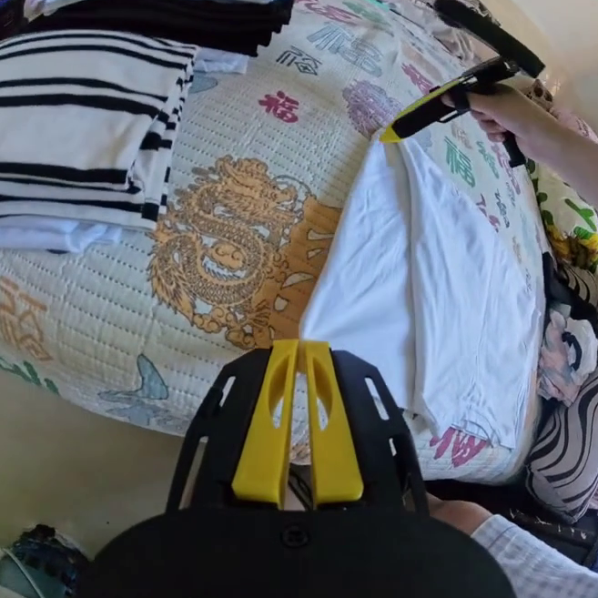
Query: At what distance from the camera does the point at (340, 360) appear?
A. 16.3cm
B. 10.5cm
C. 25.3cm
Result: B. 10.5cm
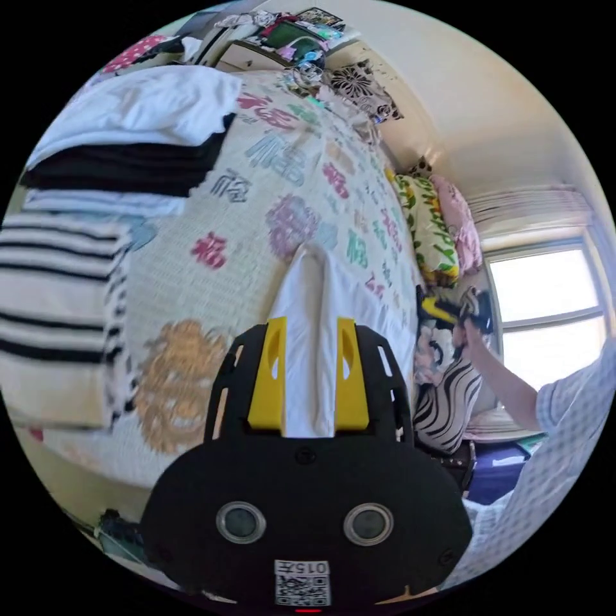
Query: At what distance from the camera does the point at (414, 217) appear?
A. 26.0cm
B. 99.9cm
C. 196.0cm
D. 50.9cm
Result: B. 99.9cm
